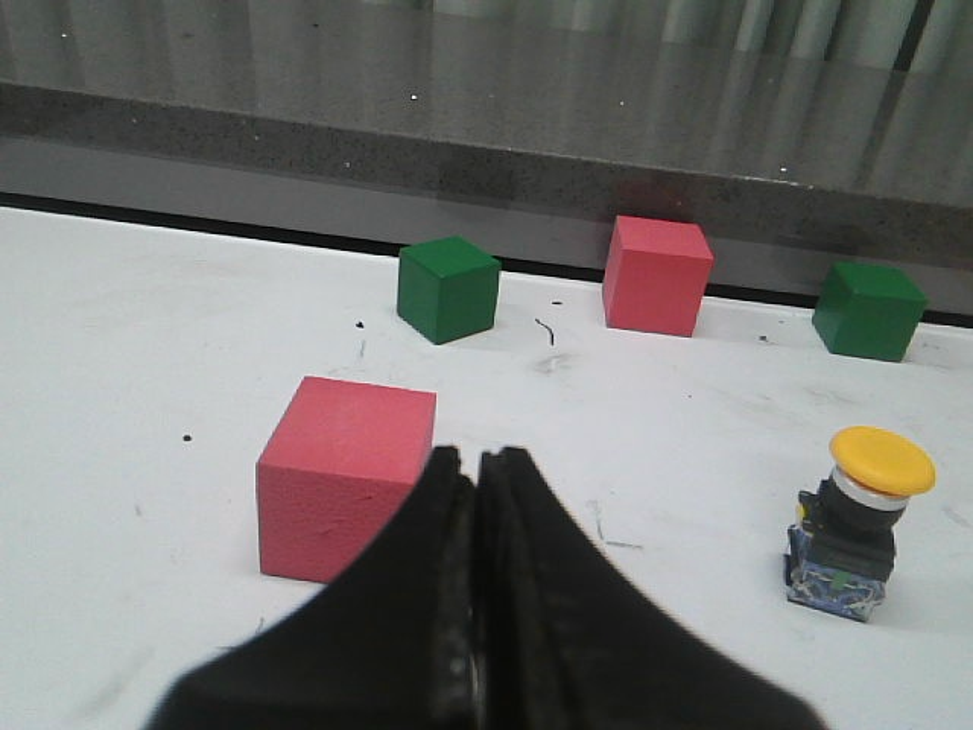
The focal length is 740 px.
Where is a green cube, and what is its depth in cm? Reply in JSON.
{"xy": [447, 277], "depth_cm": 45.0}
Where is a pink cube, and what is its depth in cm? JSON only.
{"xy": [342, 460], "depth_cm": 27.9}
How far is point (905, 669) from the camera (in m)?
0.297
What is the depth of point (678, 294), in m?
0.498
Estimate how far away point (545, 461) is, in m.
0.386
